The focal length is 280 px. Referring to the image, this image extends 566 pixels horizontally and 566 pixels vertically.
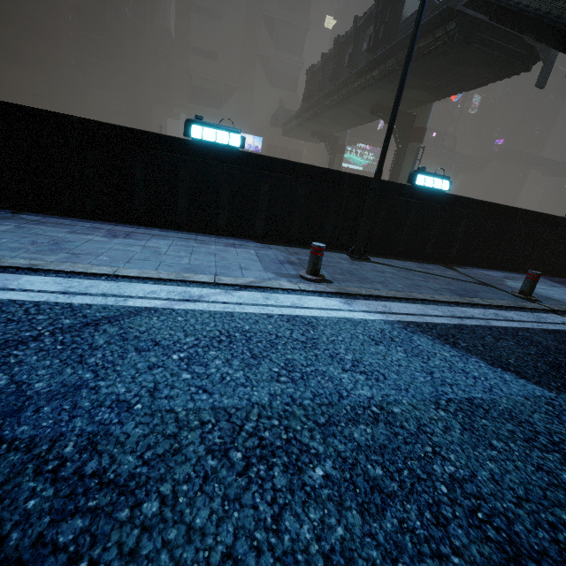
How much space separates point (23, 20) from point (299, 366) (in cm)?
6811

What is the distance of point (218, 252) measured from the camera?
5.46 m

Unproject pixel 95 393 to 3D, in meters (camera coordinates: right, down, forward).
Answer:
(-1.18, 0.70, 1.78)

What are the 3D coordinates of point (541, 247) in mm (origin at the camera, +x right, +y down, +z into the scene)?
(8548, -1184, 9352)

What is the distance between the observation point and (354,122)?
2678 centimetres

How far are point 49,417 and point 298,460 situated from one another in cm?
140

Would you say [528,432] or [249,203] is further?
[249,203]

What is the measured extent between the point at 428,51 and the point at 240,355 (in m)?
16.6

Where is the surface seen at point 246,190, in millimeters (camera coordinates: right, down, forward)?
(-865, -2178, 6668)

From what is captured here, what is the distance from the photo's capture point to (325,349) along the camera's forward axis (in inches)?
108

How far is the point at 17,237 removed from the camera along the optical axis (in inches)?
169

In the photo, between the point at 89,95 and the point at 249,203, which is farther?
the point at 89,95

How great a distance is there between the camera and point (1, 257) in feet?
11.3

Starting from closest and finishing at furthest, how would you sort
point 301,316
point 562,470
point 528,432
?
point 562,470, point 528,432, point 301,316

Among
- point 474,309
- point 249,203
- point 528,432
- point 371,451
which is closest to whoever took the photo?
point 371,451

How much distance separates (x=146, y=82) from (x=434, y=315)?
64906mm

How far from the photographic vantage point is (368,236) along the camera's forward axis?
25.6 ft

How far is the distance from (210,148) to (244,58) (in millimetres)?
60218

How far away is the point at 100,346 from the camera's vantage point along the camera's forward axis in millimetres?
2223

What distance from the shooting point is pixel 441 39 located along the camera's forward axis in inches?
475

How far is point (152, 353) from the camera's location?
2250 mm

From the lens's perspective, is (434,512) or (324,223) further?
(324,223)

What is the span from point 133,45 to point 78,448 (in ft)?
220
